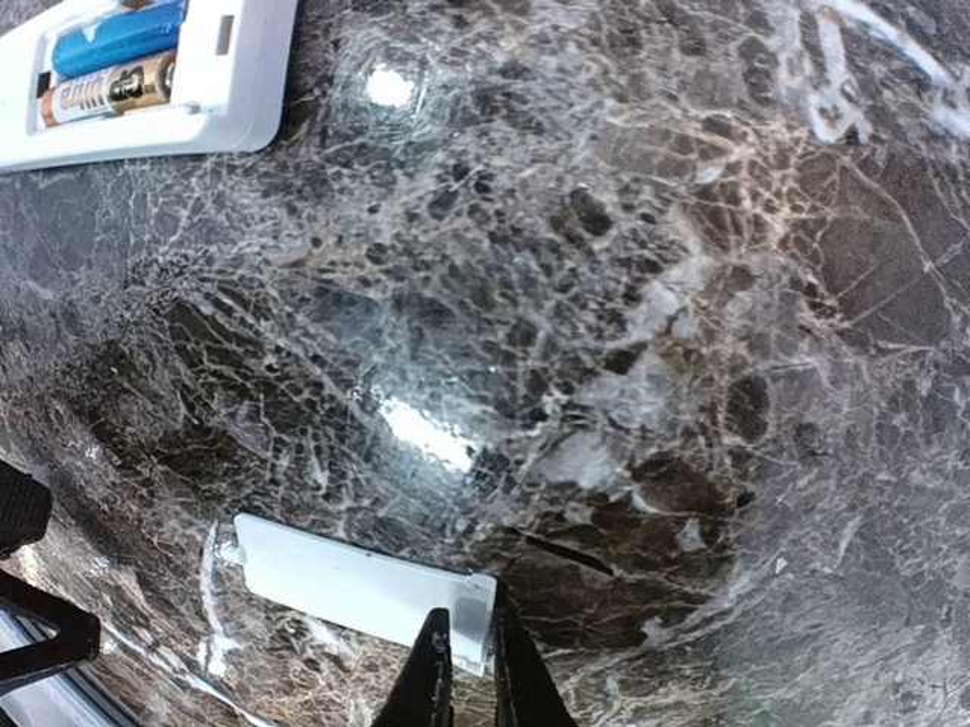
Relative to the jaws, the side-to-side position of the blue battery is 5.8 centimeters left.
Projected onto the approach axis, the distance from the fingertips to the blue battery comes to 2.1 centimeters.
